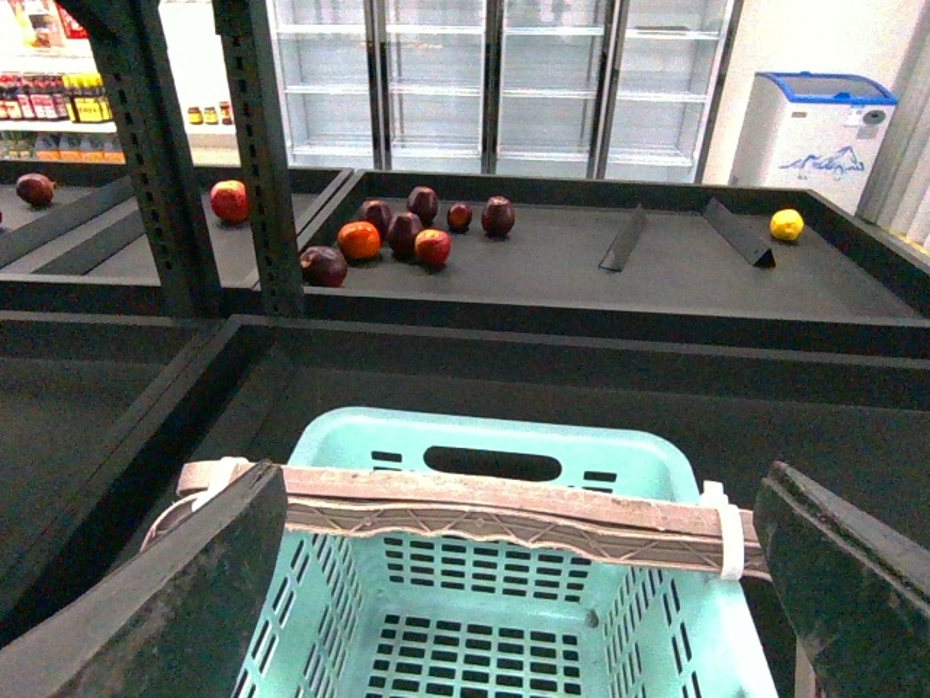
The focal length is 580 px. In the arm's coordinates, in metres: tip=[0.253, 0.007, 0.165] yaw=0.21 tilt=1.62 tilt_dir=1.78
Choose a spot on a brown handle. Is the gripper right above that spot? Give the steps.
Brown handle: pixel (496, 518)
Where the gripper would land: below the picture
Error right in the picture ≈ 0.008 m
Error up in the picture ≈ 0.095 m
Picture right, in the arm's axes = (cos(yaw), sin(yaw)) = (cos(0.21), sin(0.21)) = (0.978, 0.208)
Picture up, in the arm's axes = (-sin(yaw), cos(yaw)) = (-0.208, 0.978)
Move = error right · picture right + error up · picture up = 0.008 · (0.978, 0.208) + 0.095 · (-0.208, 0.978) = (-0.012, 0.095) m
New position = tip + move = (0.253, 0.007) + (-0.012, 0.095) = (0.241, 0.102) m
Distance to move = √((-0.012)² + 0.095²) = 0.096 m
Lined up (within 0.02 m)? 0.096 ≥ 0.02, so no
